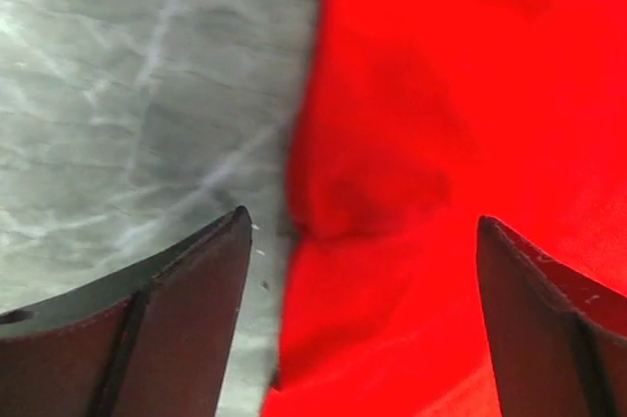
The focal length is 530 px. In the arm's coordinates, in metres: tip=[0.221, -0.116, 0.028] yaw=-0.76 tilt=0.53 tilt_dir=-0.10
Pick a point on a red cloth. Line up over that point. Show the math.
Red cloth: pixel (565, 51)
Spot straight below the gripper: (339, 189)
Offset right in the picture ~ 0.078 m
Offset up in the picture ~ 0.036 m
Picture right, in the arm's axes = (cos(yaw), sin(yaw)) = (cos(-0.76), sin(-0.76)) = (0.725, -0.689)
Picture up, in the arm's axes = (-sin(yaw), cos(yaw)) = (0.689, 0.725)
Move = offset right * picture right + offset up * picture up = 0.078 * (0.725, -0.689) + 0.036 * (0.689, 0.725) = (0.081, -0.028) m
New position = tip + move = (0.221, -0.116) + (0.081, -0.028) = (0.302, -0.144) m
Distance to move = sqrt(0.081**2 + (-0.028)**2) = 0.086 m
Lined up to begin with (within 0.02 m)? 0.086 >= 0.02, so no
